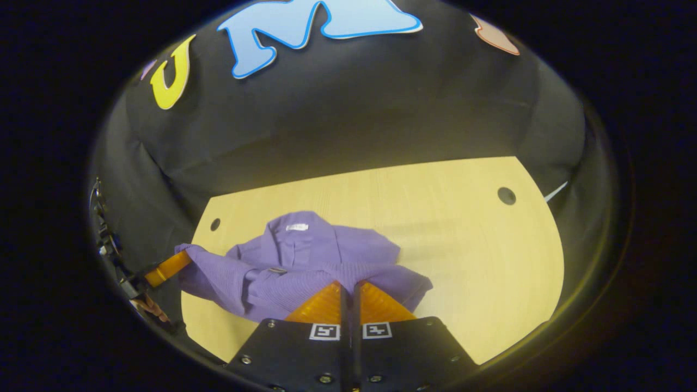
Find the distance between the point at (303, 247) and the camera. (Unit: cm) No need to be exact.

About 35 cm

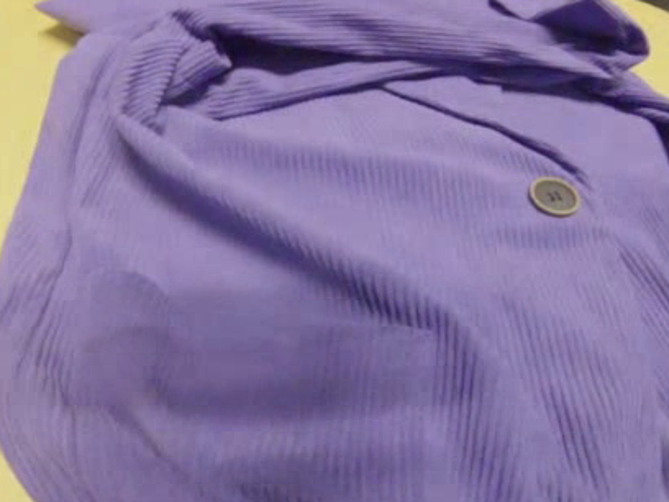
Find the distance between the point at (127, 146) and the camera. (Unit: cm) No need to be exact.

About 21 cm

